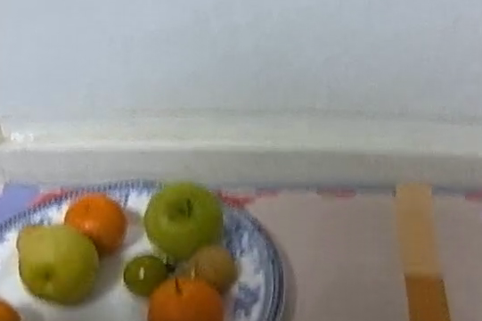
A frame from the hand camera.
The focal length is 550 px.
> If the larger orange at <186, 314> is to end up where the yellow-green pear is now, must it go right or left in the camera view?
left
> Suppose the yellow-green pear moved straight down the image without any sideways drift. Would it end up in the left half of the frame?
yes
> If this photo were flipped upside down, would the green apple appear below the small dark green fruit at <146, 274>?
yes
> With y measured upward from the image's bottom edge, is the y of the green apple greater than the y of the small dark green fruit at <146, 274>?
yes
